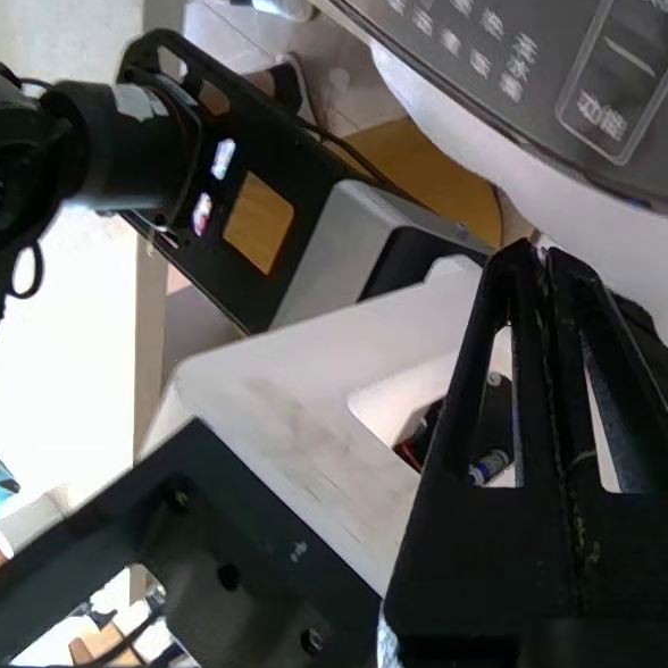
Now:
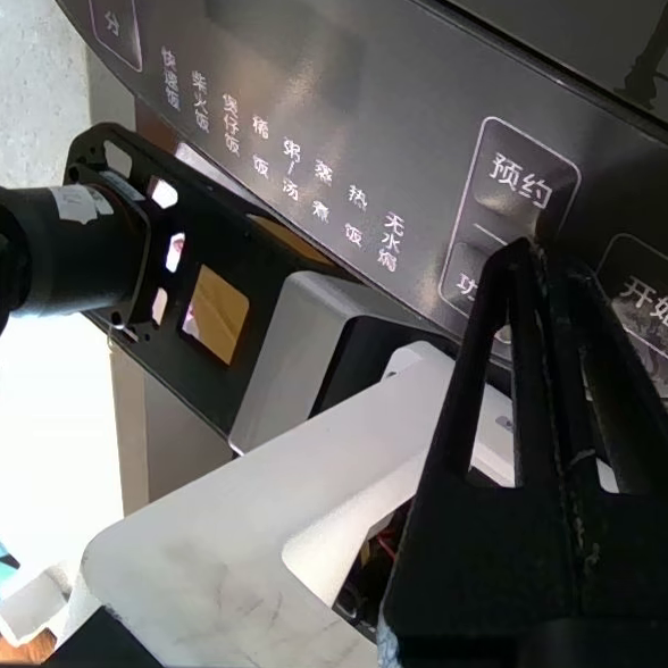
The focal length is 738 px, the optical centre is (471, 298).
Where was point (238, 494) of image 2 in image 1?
[306, 350]
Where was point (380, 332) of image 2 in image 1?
[422, 242]
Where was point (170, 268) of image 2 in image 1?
[217, 175]
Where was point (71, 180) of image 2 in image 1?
[125, 81]
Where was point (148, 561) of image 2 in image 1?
[231, 389]
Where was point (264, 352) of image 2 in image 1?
[305, 259]
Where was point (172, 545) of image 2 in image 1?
[251, 380]
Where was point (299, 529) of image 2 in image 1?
[359, 387]
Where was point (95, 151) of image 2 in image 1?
[150, 56]
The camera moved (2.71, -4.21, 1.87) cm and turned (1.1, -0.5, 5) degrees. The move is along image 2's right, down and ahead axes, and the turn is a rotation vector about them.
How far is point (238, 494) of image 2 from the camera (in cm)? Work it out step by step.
Match in image 1: (306, 350)
Lens distortion: small
Without the rotation = (306, 350) rotated by (-1.1, 0.5, -5) degrees = (318, 378)
Disparity in y = 378 - 494 = -116 px
Pixels from centre = 378 - 298 = 80 px
Depth = (focal length · move down - pixels from centre · move ahead) / disparity = (738 · (-4.21) - 80 · 1.87) / (-116) = (-3106.98 - 149.6) / (-116) = -3256.58 / (-116) = 28.1 cm
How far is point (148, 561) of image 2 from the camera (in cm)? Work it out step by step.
Match in image 1: (231, 389)
Lens distortion: small
Without the rotation = (231, 389) rotated by (-1.1, 0.5, -5) degrees = (247, 423)
Disparity in y = 423 - 561 = -138 px
Pixels from centre = 423 - 298 = 125 px
Depth = (focal length · move down - pixels from centre · move ahead) / disparity = (738 · (-4.21) - 125 · 1.87) / (-138) = (-3106.98 - 233.75) / (-138) = -3340.73 / (-138) = 24.2 cm
